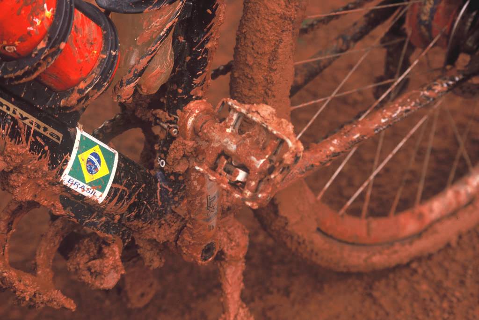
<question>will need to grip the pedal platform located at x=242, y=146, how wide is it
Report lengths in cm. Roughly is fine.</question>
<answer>9</answer>
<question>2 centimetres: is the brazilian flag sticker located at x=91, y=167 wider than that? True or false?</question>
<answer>true</answer>
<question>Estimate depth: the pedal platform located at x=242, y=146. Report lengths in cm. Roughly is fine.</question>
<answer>56</answer>
